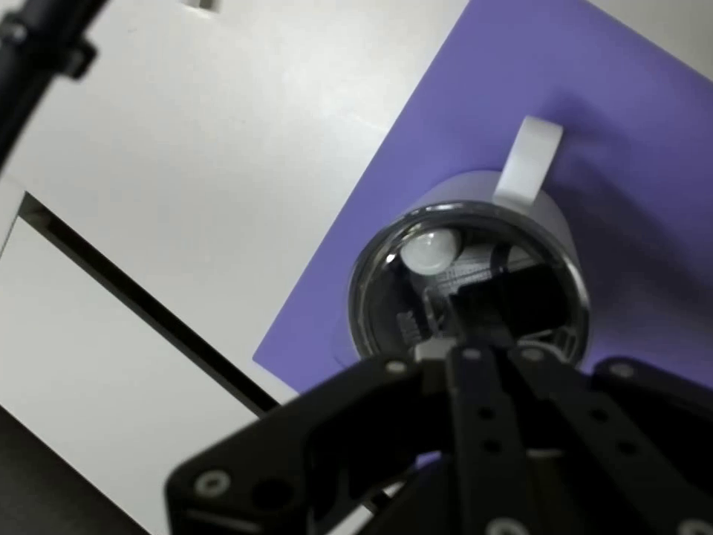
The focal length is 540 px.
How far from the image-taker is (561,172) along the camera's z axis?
0.26m

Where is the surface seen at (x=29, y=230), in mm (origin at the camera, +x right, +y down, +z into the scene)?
(-218, -25, 372)

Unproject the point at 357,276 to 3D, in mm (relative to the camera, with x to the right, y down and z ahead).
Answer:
(0, 3, 199)

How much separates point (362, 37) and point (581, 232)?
14.4cm

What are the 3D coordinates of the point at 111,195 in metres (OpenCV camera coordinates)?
(-0.151, -0.044, 0.343)

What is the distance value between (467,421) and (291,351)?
9.76 inches

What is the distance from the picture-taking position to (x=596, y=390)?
0.11 meters

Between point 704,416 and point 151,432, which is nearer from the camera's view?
point 704,416

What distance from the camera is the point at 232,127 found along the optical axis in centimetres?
30.5

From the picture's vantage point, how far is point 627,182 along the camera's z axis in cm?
24.9

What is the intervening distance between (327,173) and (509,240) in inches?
5.40

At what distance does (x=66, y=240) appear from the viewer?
1.222ft

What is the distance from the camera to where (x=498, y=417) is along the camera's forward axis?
9.5 centimetres

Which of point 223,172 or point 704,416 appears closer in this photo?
point 704,416

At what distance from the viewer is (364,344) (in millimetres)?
207

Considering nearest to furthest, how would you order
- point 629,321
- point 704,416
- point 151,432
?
point 704,416, point 629,321, point 151,432

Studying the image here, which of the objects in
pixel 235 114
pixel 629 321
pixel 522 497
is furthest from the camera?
pixel 235 114

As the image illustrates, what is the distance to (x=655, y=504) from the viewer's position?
73mm

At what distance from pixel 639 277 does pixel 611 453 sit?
0.20m

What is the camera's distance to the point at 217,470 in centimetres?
8.9

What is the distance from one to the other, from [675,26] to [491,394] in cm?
20.9

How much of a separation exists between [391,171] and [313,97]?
0.183 ft

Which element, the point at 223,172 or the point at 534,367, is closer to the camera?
the point at 534,367
